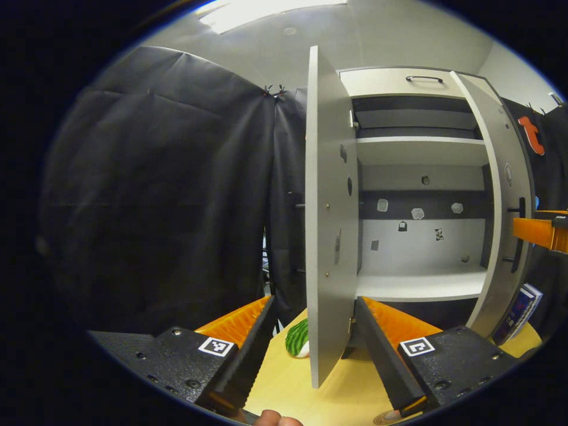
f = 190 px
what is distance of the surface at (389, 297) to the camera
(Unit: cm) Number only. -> 34.5
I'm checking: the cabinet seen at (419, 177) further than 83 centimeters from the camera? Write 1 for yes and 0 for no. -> 0
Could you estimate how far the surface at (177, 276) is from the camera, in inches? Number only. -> 19.9
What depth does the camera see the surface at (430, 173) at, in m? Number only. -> 0.519
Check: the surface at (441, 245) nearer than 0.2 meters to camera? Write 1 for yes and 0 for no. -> 0
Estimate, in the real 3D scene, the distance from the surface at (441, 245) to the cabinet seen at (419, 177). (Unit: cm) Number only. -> 29.6
